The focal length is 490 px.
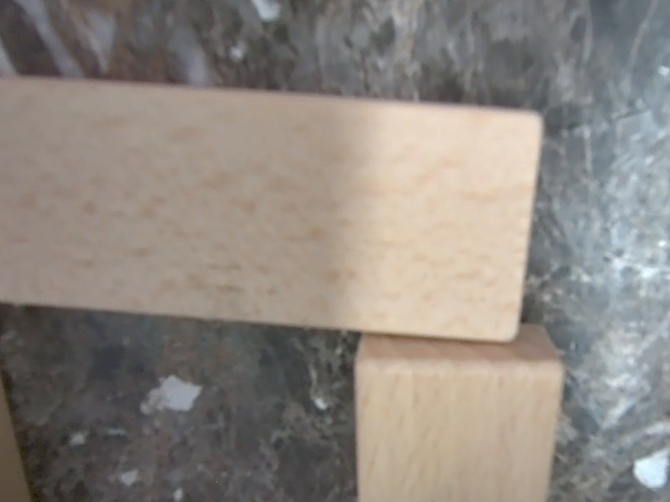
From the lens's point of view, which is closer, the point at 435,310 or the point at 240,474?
the point at 435,310

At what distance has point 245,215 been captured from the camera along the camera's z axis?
71 millimetres

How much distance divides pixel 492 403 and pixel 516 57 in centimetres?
4.7

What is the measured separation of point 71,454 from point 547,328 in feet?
0.317

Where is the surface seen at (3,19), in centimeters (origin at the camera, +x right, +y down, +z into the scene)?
(-4.6, -3.1, 8.8)

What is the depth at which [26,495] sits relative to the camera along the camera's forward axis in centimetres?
11.2

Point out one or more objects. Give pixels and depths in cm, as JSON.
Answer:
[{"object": "held plank", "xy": [458, 461], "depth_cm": 6.7}]

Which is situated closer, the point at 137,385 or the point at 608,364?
the point at 608,364

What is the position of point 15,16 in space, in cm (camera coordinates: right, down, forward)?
(-4.4, -3.1, 8.7)

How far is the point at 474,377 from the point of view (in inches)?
2.53

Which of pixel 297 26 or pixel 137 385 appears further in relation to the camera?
pixel 137 385

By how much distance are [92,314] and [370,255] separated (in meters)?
0.057

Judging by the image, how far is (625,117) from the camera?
0.067 m

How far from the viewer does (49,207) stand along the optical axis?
7.7cm

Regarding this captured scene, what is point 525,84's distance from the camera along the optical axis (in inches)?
2.74

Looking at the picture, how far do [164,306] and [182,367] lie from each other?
2.3cm

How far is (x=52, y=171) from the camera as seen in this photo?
7.6 centimetres

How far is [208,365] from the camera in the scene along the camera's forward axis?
3.76 inches
